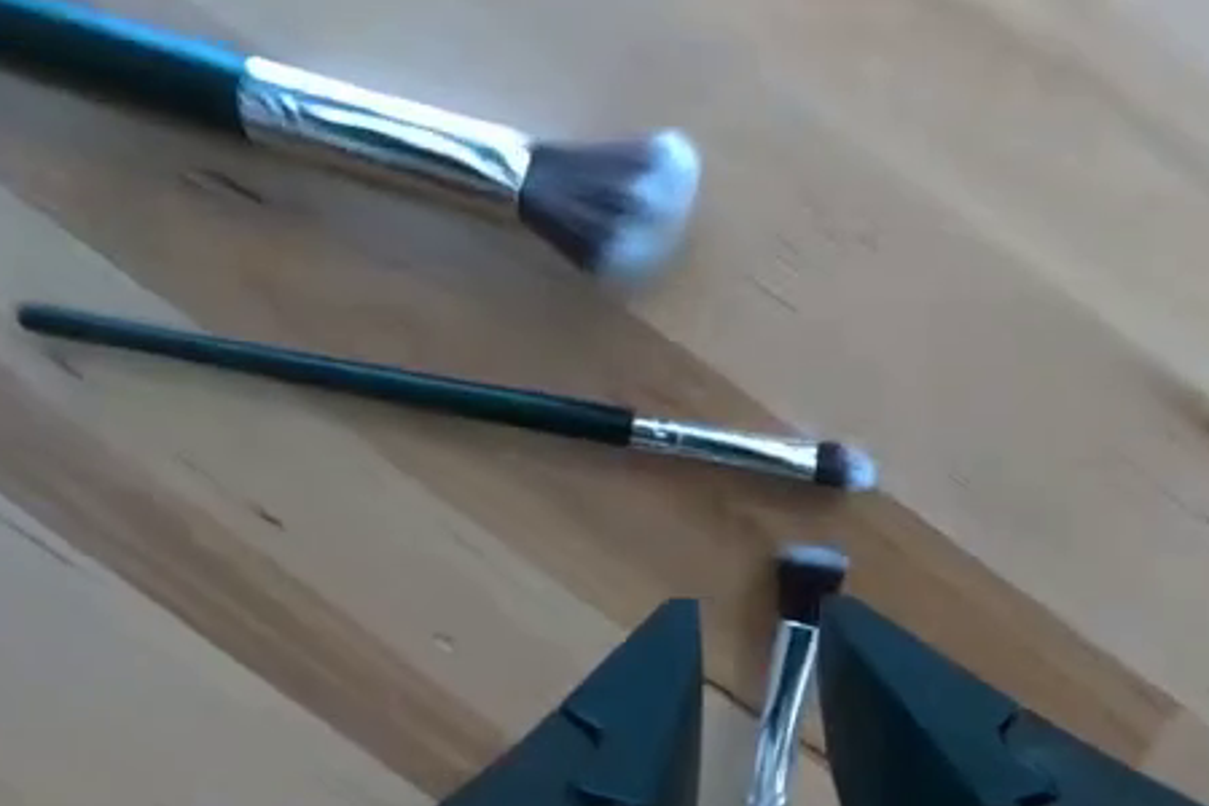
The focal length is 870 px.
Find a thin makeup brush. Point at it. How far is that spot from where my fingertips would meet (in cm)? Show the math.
Where the fingertips would meet: at (769, 627), depth: about 10.9 cm
Thin makeup brush: at (820, 463), depth: about 13.6 cm
Forward = object depth - fingertip depth = 13.6 - 10.9 = 2.7 cm
Right of the fingertips: about 1.1 cm
Down from the fingertips: about -2.1 cm
Straight-line distance = sqrt(forward^2 + right^2 + down^2) = sqrt(2.7^2 + 1.1^2 + (-2.1)^2) = 3.6 cm
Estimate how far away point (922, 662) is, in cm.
8.5
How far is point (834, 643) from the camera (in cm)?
9.4
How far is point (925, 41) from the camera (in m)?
0.14
